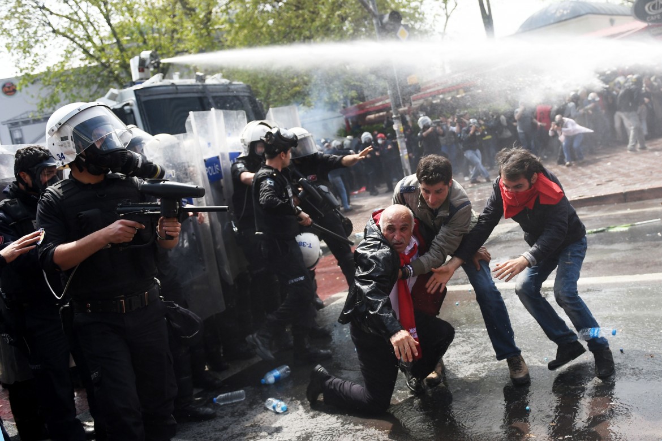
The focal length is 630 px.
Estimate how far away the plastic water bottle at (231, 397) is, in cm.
462.5
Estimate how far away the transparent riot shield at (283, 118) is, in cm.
735.2
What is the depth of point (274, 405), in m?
4.316
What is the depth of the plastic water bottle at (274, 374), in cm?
484.8
